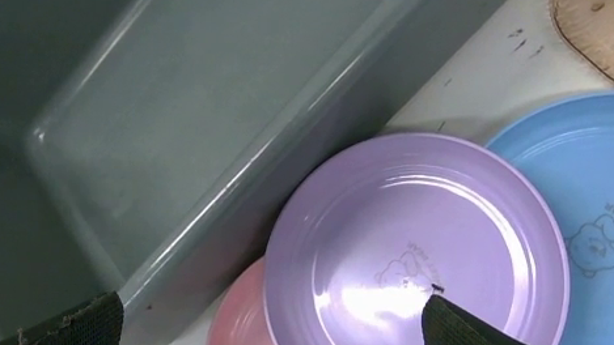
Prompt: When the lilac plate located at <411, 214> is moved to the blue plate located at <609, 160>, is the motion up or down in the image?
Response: up

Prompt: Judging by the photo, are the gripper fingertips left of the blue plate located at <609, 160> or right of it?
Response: left

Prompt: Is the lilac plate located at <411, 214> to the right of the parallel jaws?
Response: yep

